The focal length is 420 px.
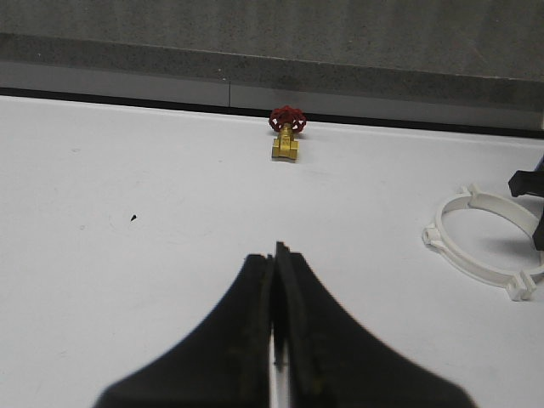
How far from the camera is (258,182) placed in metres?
0.517

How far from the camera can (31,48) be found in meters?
0.570

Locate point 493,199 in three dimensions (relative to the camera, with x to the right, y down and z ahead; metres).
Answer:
(0.268, 0.017, 0.510)

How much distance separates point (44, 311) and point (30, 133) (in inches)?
11.27

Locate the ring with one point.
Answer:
(459, 264)

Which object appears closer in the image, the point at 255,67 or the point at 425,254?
the point at 425,254

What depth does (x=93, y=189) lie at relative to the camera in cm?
48.3

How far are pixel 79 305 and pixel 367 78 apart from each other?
17.69 inches

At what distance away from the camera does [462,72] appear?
575mm

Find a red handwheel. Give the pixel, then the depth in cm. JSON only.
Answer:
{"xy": [287, 116], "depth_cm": 57.3}

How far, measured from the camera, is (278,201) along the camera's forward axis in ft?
1.619

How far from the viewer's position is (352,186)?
525 mm

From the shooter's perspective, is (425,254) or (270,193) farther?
(270,193)

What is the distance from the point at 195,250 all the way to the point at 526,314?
1.069 ft

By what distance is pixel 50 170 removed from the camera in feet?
1.649

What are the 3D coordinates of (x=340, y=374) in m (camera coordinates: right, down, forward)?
(0.010, 0.028, 0.063)

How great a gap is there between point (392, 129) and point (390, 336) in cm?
34.8

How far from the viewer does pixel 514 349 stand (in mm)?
369

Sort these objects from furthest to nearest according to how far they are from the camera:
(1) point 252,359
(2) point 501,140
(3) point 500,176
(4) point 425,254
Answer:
(2) point 501,140
(3) point 500,176
(4) point 425,254
(1) point 252,359
